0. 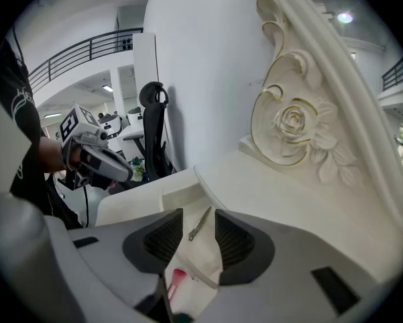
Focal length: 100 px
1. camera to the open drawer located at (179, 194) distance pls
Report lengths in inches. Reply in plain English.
The open drawer located at (179, 194) appears at a camera distance of 7.4 inches.
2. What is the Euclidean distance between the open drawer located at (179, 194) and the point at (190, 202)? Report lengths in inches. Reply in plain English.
The estimated distance from the point at (190, 202) to the open drawer located at (179, 194) is 1.7 inches.
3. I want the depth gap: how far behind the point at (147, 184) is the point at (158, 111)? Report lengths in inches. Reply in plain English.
Relative to the camera, the point at (158, 111) is deeper than the point at (147, 184) by 14.9 inches.
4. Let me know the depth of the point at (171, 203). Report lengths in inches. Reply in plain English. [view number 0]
Along the camera's viewing axis, the point at (171, 203) is 7.3 inches out.
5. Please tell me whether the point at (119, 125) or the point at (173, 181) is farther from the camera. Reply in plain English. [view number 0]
Looking at the point at (119, 125) and the point at (173, 181), the one further back is the point at (119, 125).
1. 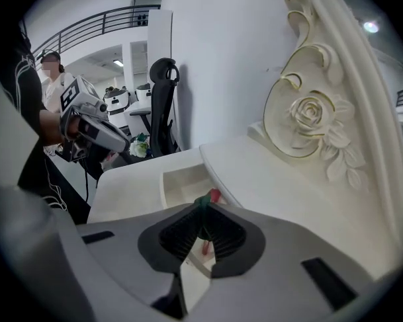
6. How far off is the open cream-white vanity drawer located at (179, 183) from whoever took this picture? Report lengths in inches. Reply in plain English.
In this image, the depth of the open cream-white vanity drawer located at (179, 183) is roughly 7.8 inches.
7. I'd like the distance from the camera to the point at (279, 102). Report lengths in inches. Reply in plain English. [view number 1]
From where the picture was taken, the point at (279, 102) is about 5.1 inches away.
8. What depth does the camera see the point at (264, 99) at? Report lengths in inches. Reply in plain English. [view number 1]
From the lens, the point at (264, 99) is about 7.2 inches away.
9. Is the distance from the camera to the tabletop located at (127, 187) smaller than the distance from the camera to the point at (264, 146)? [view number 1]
no
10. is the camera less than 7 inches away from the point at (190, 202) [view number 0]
no
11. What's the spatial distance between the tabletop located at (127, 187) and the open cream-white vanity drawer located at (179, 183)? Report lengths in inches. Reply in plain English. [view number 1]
As the crow flies, the tabletop located at (127, 187) to the open cream-white vanity drawer located at (179, 183) is 5.8 inches.
